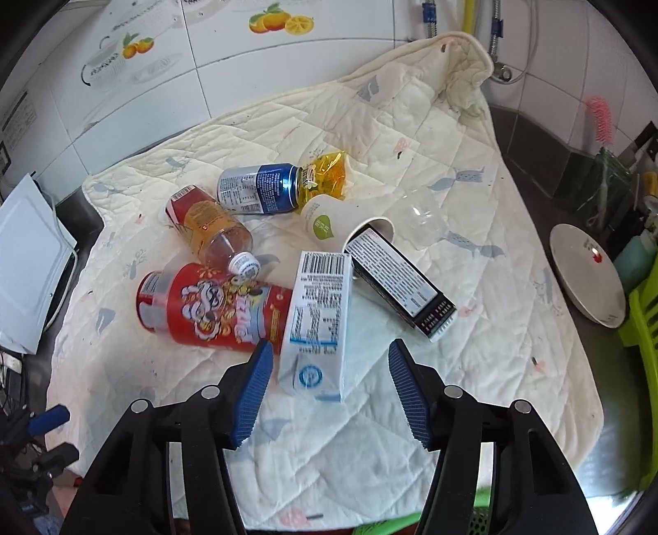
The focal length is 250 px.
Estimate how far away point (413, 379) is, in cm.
8.6
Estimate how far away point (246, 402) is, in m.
0.079
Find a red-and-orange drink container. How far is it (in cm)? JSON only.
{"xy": [210, 226], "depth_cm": 24.2}
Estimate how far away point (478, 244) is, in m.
0.270
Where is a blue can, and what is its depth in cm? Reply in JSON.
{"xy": [259, 194], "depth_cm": 29.9}
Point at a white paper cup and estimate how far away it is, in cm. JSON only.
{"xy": [329, 222], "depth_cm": 23.2}
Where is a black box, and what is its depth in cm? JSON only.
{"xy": [399, 284], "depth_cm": 23.0}
